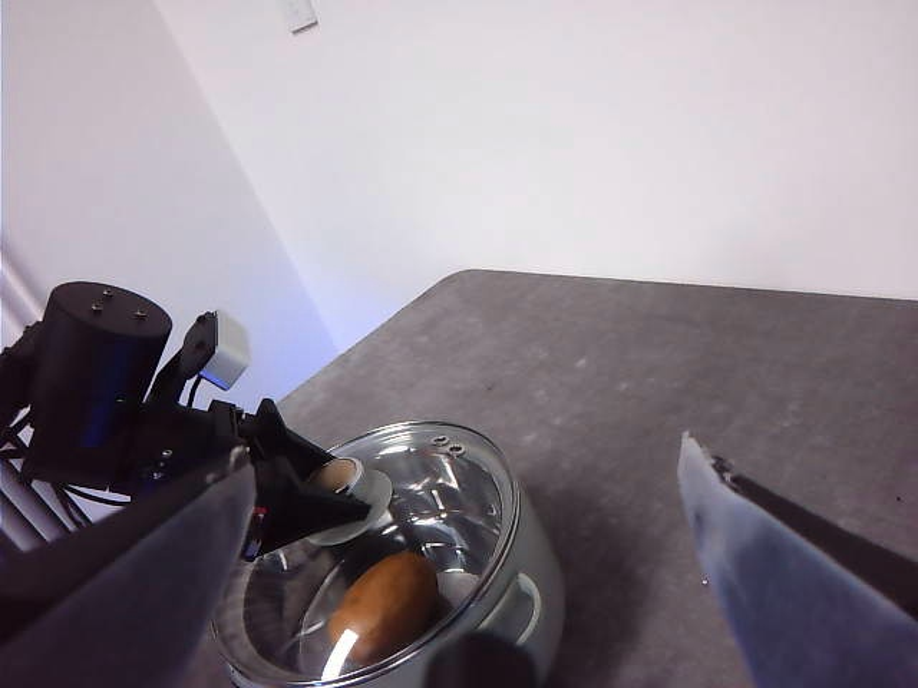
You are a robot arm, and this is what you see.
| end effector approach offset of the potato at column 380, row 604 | 10 inches |
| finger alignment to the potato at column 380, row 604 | left 3 inches, down 11 inches |
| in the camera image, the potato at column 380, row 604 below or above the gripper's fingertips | below |
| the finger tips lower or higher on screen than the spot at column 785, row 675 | higher |
